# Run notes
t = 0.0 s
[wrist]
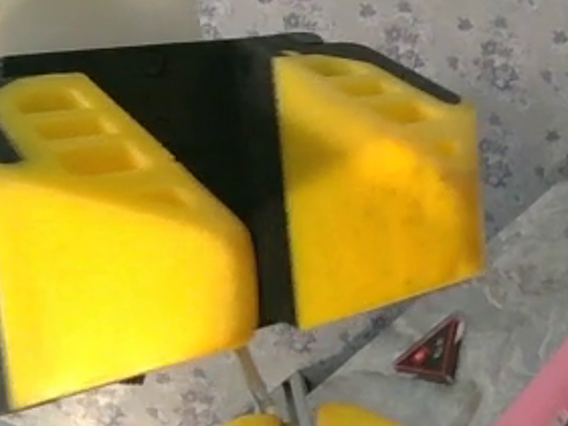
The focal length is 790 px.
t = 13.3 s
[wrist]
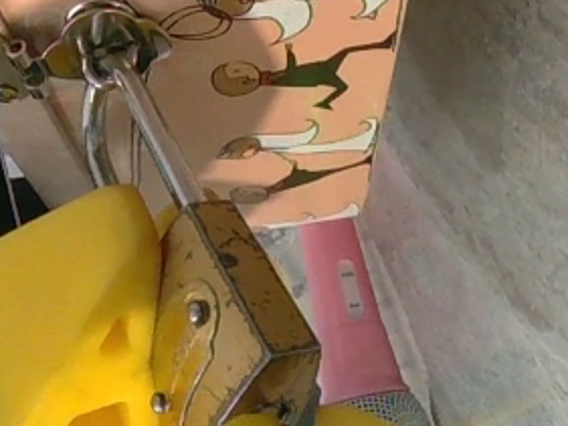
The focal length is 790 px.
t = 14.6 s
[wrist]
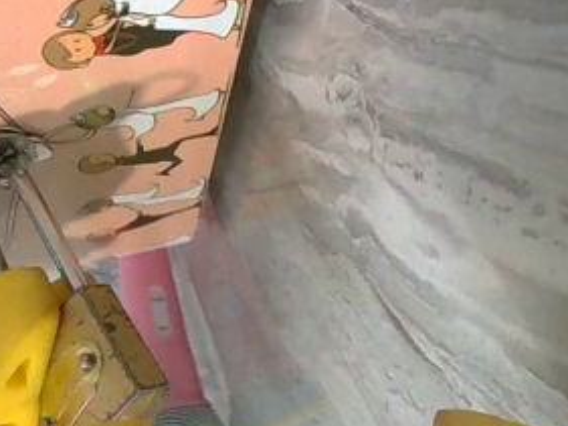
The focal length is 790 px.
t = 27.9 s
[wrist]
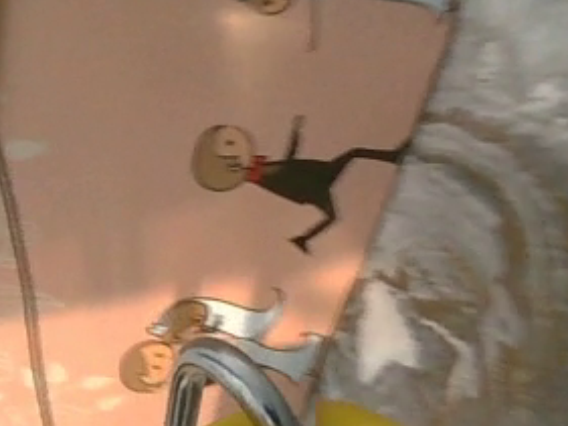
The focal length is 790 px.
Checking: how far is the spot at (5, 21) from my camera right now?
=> About 10.5 cm
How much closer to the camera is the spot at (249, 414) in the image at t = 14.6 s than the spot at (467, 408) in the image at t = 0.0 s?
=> 19.9 cm
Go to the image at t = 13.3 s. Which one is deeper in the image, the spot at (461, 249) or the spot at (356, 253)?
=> The spot at (356, 253)
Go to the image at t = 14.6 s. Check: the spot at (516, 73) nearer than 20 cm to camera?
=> Yes
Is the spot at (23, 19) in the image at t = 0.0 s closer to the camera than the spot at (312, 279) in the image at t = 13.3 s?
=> Yes
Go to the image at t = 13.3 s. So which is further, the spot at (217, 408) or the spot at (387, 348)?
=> The spot at (387, 348)
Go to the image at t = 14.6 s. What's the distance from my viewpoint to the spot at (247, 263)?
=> About 25.1 cm
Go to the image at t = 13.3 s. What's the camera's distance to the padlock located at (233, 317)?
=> About 9.4 cm
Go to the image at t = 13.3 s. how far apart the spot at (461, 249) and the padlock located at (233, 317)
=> About 14.9 cm
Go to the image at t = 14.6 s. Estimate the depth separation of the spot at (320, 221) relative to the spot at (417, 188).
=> About 4.9 cm
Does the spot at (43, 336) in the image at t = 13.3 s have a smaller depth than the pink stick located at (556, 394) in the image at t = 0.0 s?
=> Yes
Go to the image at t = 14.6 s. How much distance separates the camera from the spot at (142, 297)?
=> About 38.1 cm
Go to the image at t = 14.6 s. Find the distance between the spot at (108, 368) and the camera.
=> About 14.5 cm
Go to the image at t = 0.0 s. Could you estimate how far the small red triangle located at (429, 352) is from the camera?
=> About 58.0 cm
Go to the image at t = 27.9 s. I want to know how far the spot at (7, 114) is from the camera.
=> About 11.3 cm
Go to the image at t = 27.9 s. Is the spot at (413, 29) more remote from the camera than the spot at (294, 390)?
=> No
